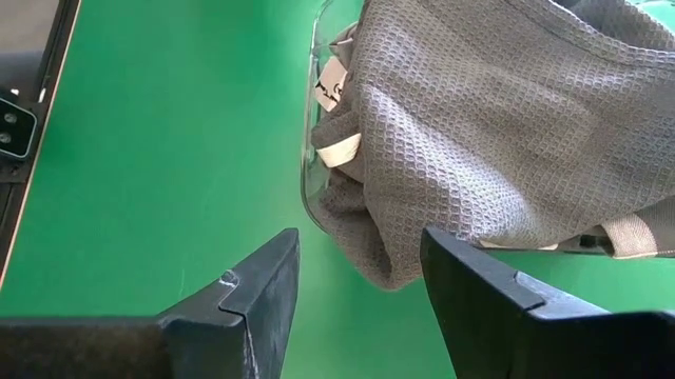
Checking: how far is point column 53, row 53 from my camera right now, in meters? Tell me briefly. Point column 53, row 53 sits 0.342 m from the camera.
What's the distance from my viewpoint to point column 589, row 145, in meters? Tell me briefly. From the lens, point column 589, row 145 is about 0.183 m away.
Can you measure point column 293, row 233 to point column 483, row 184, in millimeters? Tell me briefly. Point column 293, row 233 and point column 483, row 184 are 91 mm apart.
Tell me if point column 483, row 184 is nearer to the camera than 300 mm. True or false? true
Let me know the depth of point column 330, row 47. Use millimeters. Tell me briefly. Point column 330, row 47 appears at a camera distance of 240 mm.
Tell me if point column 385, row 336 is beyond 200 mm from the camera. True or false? true
